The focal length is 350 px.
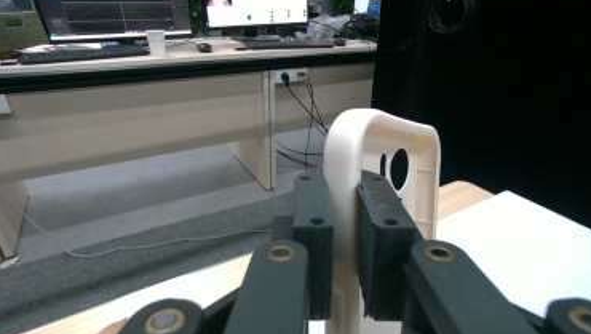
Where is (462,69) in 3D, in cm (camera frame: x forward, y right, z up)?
(127.7, 62.6, 36.5)

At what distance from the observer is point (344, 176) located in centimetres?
10.5

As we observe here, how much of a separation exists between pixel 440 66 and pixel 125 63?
3.709 ft

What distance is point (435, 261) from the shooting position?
67 millimetres

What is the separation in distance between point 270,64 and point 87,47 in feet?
3.021

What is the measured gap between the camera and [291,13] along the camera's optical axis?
195.6cm

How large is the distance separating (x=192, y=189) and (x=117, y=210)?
38.6 centimetres

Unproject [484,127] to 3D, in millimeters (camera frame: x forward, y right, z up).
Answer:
(1249, 699, 147)

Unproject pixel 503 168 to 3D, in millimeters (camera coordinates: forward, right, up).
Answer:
(1218, 754, -6)

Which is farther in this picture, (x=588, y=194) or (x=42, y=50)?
(x=42, y=50)

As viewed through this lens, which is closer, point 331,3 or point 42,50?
point 42,50

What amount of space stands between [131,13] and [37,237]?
3.635 feet

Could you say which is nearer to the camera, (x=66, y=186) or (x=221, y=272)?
(x=221, y=272)

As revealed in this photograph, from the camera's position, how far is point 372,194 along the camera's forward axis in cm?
9.4

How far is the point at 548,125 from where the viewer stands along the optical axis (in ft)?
3.458

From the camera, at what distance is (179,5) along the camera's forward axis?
1725 millimetres

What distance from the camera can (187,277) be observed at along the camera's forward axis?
1.556 ft

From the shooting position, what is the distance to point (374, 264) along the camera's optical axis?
78 mm

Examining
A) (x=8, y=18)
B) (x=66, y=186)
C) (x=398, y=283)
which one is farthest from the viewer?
(x=66, y=186)

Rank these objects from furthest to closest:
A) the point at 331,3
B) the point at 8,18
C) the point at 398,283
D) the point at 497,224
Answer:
the point at 331,3
the point at 8,18
the point at 497,224
the point at 398,283

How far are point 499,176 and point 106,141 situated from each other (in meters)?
1.555

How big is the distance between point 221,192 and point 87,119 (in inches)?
29.72

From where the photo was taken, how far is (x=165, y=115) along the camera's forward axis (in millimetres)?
1529
